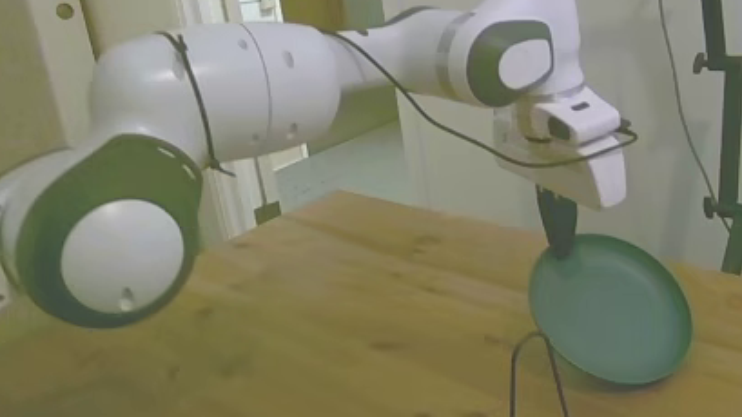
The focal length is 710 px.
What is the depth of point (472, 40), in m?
0.665
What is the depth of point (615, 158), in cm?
73.4
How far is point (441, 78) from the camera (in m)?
0.701
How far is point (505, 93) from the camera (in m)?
0.681
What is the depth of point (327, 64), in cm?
55.3
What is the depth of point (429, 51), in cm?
70.7
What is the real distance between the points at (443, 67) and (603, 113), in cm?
17.5
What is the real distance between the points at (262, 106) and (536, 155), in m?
0.375
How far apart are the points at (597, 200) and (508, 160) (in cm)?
15.5
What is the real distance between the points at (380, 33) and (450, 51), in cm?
8.9
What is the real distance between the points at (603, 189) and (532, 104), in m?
0.114
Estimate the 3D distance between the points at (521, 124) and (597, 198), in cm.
11.3
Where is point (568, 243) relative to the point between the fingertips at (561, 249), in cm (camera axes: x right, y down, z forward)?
0.7, -0.8, -1.0
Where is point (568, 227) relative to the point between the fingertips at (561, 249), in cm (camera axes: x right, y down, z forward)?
0.5, -3.0, -2.2
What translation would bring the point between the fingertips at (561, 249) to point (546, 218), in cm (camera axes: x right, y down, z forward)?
-1.9, -3.9, -1.2
